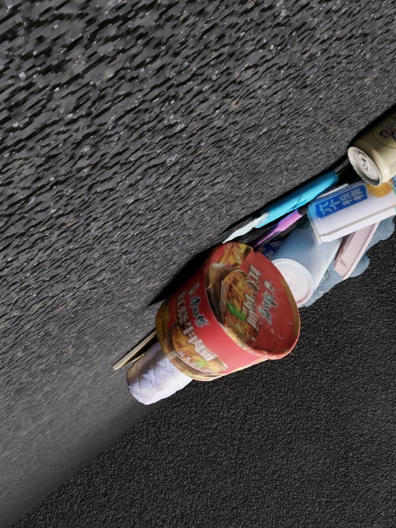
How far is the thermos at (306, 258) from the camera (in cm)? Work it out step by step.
Edge pixels: (337, 239), (298, 307)
True span parallel to the image plane ~ 10.2 cm
Span in pixels = sqrt((337 - 298)**2 + (307 - 239)**2) = 78 px
Focal length ~ 670 px
Distance = focal length * true span / span in pixels = 670 * 10.2 / 78 = 87.6 cm
